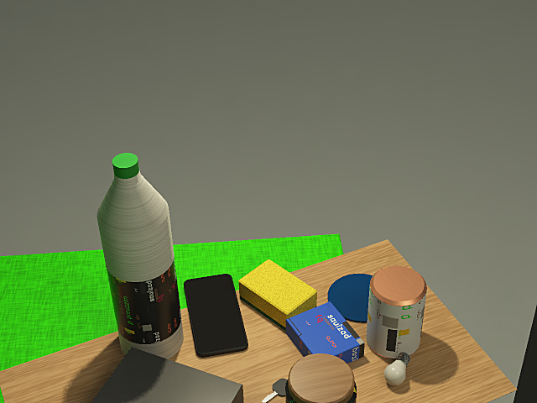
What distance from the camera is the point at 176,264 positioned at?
4.486 feet

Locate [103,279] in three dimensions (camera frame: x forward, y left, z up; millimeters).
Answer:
(1345, 248, -117)

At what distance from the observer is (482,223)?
2.65 m

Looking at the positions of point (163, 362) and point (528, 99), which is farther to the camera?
point (528, 99)

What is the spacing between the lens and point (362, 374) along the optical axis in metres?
1.19

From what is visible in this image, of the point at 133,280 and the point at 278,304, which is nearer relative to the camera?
the point at 133,280

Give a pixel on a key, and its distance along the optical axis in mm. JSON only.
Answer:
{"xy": [277, 389], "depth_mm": 1172}

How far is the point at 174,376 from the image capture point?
1150mm

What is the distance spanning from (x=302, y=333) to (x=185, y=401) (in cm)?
19.0

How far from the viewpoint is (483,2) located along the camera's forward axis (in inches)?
147.41

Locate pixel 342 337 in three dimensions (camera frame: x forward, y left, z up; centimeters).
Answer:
(120.6, -10.0, -18.3)

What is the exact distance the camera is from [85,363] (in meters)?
1.22

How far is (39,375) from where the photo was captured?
3.944 feet

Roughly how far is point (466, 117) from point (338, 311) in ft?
6.51

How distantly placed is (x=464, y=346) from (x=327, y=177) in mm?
1636

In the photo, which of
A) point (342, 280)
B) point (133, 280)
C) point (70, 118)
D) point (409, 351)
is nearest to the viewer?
point (133, 280)

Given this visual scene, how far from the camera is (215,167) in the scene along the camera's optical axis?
289.0cm

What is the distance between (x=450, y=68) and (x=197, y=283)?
2.25m

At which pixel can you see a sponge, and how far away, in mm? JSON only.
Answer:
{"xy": [276, 293], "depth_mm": 1260}
